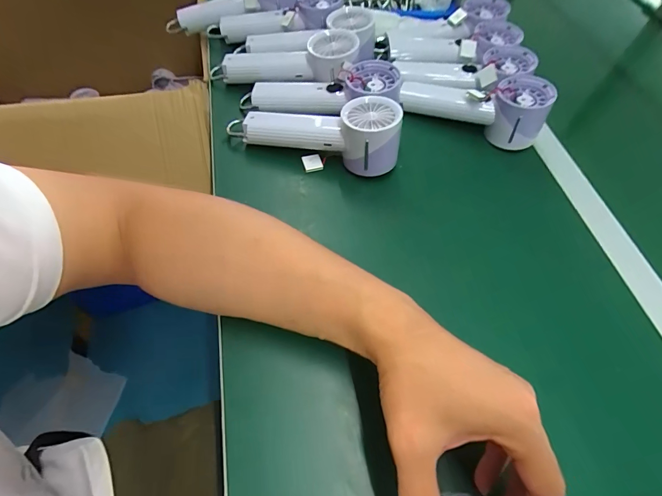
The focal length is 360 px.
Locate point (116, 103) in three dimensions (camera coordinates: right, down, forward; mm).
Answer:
(-280, -188, 466)

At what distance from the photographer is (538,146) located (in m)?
0.44

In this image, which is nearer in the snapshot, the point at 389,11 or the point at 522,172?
the point at 522,172

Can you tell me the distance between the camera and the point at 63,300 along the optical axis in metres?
0.95

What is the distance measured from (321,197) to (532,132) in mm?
263

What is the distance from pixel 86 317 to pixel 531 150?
3.592ft

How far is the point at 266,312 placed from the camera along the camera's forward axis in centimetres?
26.6

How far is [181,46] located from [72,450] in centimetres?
65.6

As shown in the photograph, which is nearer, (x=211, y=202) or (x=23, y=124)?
(x=211, y=202)

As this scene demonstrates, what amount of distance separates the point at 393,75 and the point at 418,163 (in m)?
0.10

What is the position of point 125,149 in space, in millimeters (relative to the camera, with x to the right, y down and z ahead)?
(-291, -139, 505)

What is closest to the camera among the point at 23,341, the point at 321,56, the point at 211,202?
the point at 211,202

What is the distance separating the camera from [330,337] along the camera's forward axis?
10.14 inches

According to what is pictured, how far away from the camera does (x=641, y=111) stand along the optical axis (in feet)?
2.69

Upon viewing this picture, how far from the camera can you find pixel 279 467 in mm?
263

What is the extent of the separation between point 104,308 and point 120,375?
0.622 feet

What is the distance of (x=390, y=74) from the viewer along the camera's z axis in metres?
0.41

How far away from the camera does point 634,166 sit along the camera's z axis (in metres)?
0.90

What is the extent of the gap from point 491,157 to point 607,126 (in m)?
0.66

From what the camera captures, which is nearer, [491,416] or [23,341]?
[491,416]

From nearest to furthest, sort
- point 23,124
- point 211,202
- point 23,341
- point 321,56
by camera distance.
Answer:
point 211,202
point 321,56
point 23,124
point 23,341

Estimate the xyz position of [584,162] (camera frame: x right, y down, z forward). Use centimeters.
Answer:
(66.2, -22.4, 93.3)

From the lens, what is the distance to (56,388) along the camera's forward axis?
95.2cm
